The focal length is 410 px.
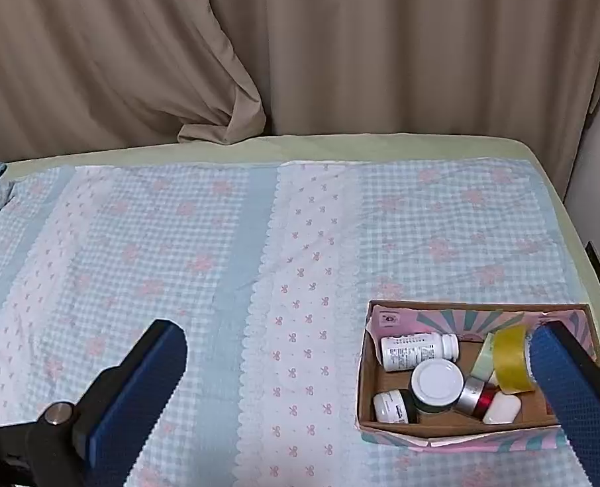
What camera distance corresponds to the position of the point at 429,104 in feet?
3.065

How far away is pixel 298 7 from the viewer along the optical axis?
76.1cm

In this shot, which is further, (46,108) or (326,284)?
(46,108)

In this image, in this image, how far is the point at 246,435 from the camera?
52.1cm

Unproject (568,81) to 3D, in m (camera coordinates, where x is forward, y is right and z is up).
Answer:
(0.743, 0.619, 0.376)

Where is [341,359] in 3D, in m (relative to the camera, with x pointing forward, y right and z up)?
(0.581, 0.058, -0.171)

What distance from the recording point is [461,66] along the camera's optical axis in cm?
83.1

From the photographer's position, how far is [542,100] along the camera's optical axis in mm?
816

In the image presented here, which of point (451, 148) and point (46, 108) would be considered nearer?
point (451, 148)

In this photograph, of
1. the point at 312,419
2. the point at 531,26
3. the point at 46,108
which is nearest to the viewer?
the point at 312,419

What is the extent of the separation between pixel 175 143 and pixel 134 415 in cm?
111.2

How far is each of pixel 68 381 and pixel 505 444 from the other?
2.223ft

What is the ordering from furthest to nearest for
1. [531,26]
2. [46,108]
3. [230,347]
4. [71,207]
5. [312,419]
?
1. [46,108]
2. [71,207]
3. [531,26]
4. [230,347]
5. [312,419]

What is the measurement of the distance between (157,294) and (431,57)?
2.537 feet

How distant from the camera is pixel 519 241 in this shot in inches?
25.64

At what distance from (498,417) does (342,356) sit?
24.1cm

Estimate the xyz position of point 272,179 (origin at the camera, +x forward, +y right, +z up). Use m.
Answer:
(0.849, -0.059, 0.133)

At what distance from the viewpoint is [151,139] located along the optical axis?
43.91 inches

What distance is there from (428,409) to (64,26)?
3.774 feet

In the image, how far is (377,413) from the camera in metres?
0.469

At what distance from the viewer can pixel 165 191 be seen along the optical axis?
0.875 m

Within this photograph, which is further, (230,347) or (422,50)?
(422,50)

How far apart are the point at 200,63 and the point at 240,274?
502mm
